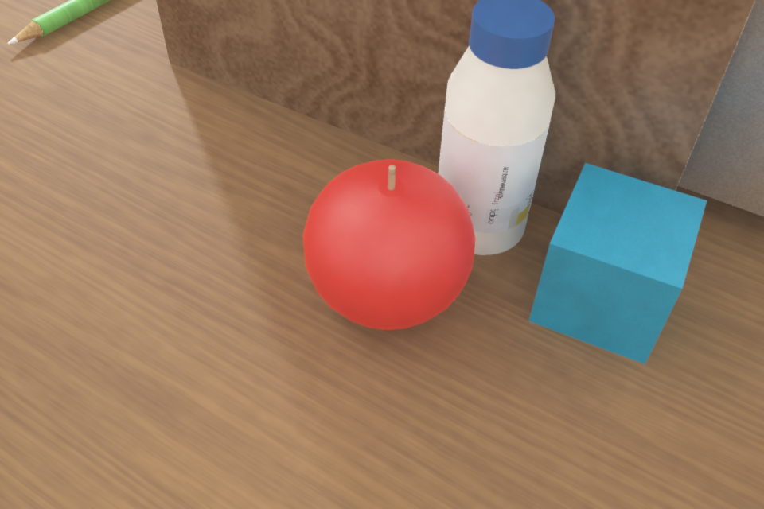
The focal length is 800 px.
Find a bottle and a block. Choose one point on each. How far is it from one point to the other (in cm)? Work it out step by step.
Bottle: at (499, 118), depth ≈ 30.3 cm
Block: at (617, 262), depth ≈ 29.5 cm
Offset in the image plane ≈ 6.9 cm
Depth offset = 30.3 - 29.5 = 0.8 cm
Distance = sqrt(offset in the image plane^2 + depth offset^2) = sqrt(6.9^2 + 0.8^2) = 6.9 cm
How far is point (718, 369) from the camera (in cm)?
32.4
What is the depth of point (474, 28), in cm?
29.1
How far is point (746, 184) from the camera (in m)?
0.35
